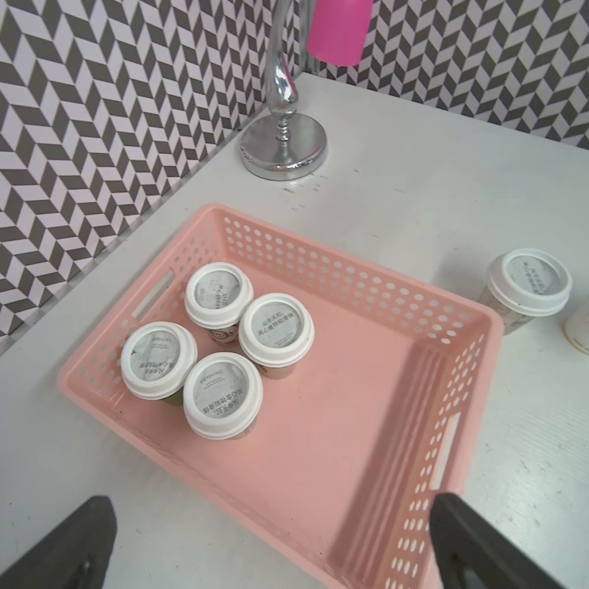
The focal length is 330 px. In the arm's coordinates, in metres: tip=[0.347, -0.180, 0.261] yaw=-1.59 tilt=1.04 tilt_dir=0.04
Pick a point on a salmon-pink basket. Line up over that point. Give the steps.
Salmon-pink basket: pixel (360, 442)
Spot straight below the gripper: (282, 527)
Gap right in the picture ≈ 0.082 m
Gap up in the picture ≈ 0.069 m
Picture right, in the arm's axes = (cos(yaw), sin(yaw)) = (cos(-1.59), sin(-1.59)) = (-0.019, -1.000)
Picture up, in the arm's axes = (-sin(yaw), cos(yaw)) = (1.000, -0.019)
Move = gap right × picture right + gap up × picture up = 0.082 × (-0.019, -1.000) + 0.069 × (1.000, -0.019) = (0.067, -0.083) m
Target = tip + move = (0.347, -0.180) + (0.067, -0.083) = (0.414, -0.263) m
Length of the move = √(0.067² + (-0.083)²) = 0.107 m
Lined up before the move (within 0.02 m)? 0.107 ≥ 0.02, so no
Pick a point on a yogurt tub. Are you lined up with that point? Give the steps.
Yogurt tub: pixel (160, 350)
Spot straight below the gripper: (282, 527)
Gap right in the picture ≈ -0.109 m
Gap up in the picture ≈ 0.135 m
Picture right, in the arm's axes = (cos(yaw), sin(yaw)) = (cos(-1.59), sin(-1.59)) = (-0.019, -1.000)
Picture up, in the arm's axes = (-sin(yaw), cos(yaw)) = (1.000, -0.019)
Move = gap right × picture right + gap up × picture up = -0.109 × (-0.019, -1.000) + 0.135 × (1.000, -0.019) = (0.137, 0.106) m
Target = tip + move = (0.347, -0.180) + (0.137, 0.106) = (0.484, -0.074) m
Length of the move = √(0.137² + 0.106²) = 0.173 m
Lined up (within 0.02 m)? 0.173 ≥ 0.02, so no
